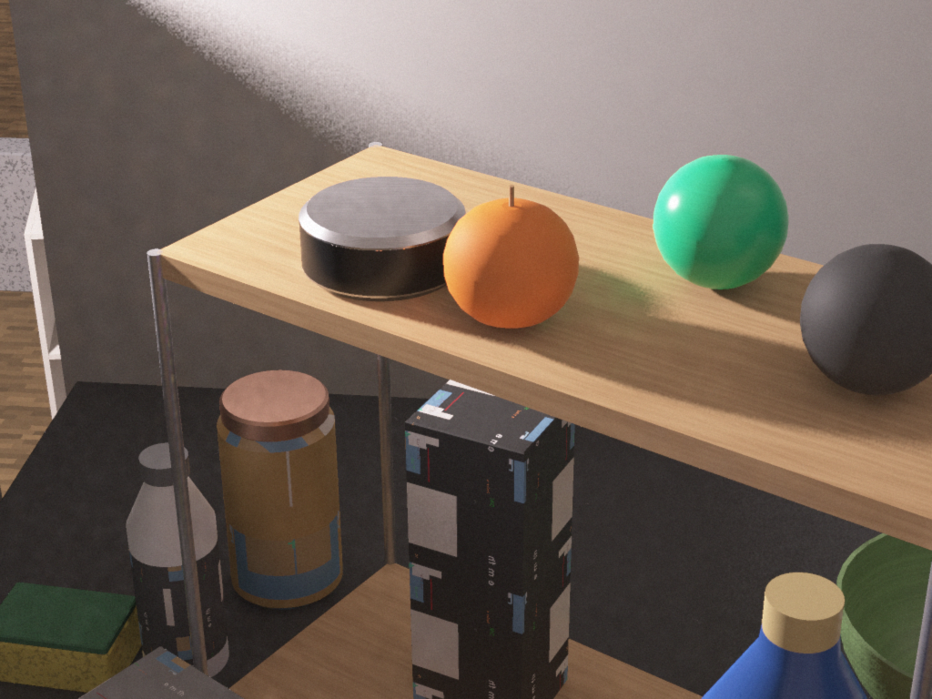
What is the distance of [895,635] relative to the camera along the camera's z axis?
1066 mm

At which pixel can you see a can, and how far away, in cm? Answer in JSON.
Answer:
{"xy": [378, 238], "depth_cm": 79.5}

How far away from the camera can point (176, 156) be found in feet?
4.235

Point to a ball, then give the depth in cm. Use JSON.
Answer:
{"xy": [871, 319], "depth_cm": 68.8}

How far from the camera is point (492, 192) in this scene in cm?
93.1

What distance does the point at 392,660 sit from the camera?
3.456 feet

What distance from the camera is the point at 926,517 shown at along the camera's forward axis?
0.644 meters

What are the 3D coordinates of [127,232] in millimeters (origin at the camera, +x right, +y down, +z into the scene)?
(-275, -95, 1328)

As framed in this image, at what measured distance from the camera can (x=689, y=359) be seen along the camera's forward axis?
0.758 meters

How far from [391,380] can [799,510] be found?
35.7 cm

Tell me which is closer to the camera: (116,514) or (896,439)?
(896,439)

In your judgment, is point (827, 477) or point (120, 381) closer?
point (827, 477)

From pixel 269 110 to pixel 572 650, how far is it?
48.5 cm

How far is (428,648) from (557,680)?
0.297ft

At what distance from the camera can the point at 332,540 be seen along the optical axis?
1115 millimetres

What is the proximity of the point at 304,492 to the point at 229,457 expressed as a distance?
54 mm

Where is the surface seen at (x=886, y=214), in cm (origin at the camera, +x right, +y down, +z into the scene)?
(32.2, -10.4, 124.9)

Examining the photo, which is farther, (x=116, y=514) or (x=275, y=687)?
(x=116, y=514)

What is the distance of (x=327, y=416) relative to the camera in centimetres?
107.8
